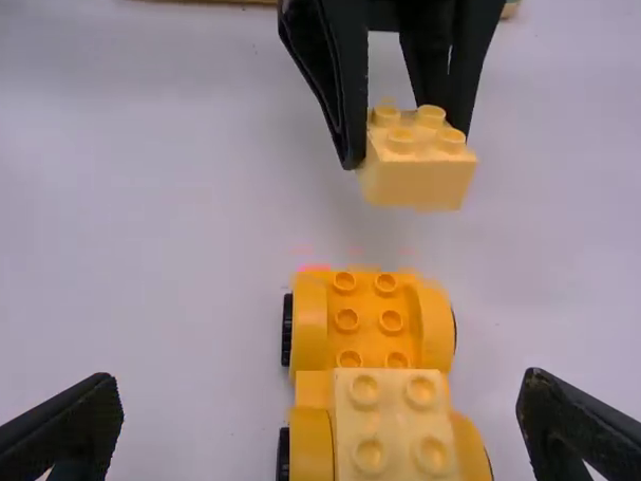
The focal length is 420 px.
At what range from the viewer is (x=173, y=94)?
26.5cm

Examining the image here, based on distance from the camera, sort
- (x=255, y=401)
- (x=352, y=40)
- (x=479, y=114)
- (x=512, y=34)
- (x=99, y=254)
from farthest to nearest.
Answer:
(x=512, y=34), (x=479, y=114), (x=99, y=254), (x=255, y=401), (x=352, y=40)

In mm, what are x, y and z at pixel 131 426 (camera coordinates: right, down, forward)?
(-65, 64, 140)

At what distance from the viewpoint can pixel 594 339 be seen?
18.1cm

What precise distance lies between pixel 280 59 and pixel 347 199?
0.147 m

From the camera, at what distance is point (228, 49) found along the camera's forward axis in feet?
1.012

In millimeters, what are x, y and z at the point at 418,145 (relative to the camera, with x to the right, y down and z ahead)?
(31, -30, 133)

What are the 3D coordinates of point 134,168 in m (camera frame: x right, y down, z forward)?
(-0.099, -0.038, 0.219)

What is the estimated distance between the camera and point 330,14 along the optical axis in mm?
126

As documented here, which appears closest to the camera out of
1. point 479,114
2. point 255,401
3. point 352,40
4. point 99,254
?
point 352,40

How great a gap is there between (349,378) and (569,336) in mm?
118

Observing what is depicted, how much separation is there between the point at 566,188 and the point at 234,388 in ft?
0.711

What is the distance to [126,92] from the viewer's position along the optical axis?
261 mm

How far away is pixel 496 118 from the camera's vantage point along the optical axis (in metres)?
0.284

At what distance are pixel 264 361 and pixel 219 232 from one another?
2.70 inches

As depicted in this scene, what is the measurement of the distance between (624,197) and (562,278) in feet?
0.290

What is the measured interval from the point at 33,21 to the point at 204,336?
30.1 cm

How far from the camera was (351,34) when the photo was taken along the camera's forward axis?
128mm

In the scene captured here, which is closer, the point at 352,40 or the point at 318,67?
the point at 352,40

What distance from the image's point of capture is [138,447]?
136 millimetres

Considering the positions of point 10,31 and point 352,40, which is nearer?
point 352,40

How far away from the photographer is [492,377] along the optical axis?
165 millimetres
